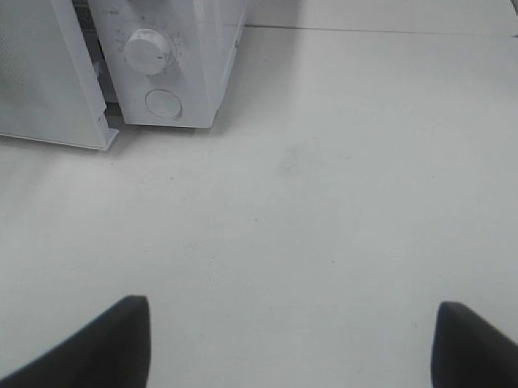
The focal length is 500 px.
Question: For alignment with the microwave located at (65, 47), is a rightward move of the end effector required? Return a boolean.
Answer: false

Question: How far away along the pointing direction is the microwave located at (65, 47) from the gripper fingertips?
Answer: ~38.2 centimeters

